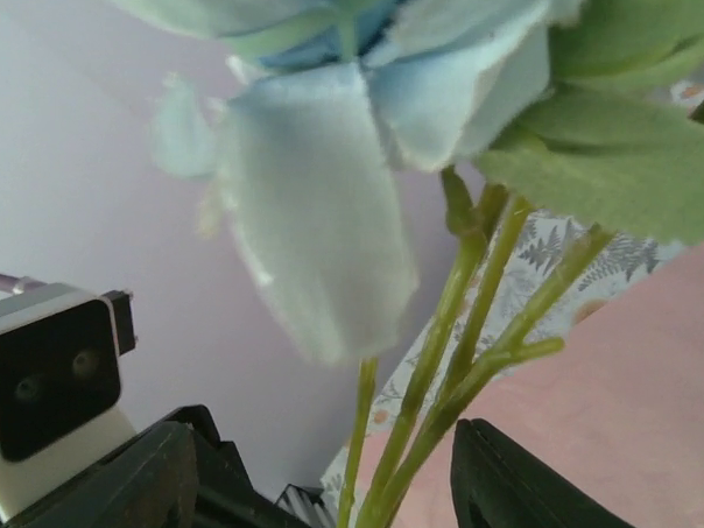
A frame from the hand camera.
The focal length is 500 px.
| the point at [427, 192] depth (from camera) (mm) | 651 |
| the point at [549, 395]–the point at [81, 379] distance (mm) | 421 |
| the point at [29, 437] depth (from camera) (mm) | 142 |
